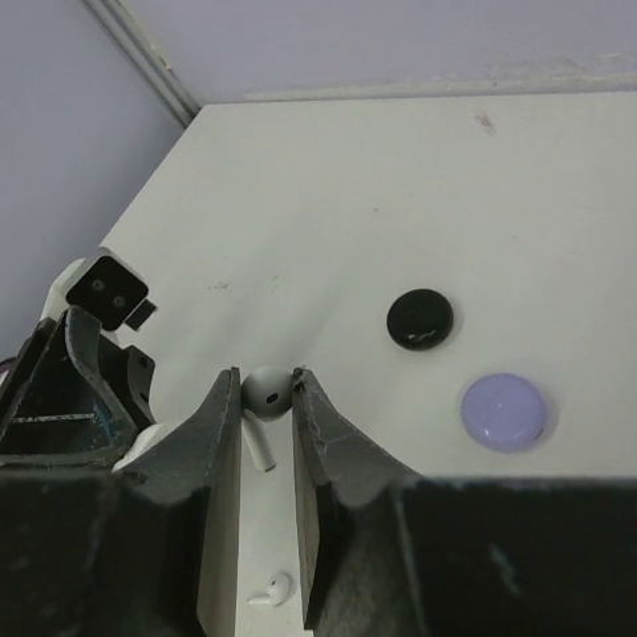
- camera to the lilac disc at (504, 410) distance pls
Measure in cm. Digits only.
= 31
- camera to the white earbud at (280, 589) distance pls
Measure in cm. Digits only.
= 34
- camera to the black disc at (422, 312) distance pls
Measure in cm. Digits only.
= 38
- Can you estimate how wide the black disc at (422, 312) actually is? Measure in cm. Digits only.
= 5
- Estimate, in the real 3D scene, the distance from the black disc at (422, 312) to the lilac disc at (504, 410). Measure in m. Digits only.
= 0.10
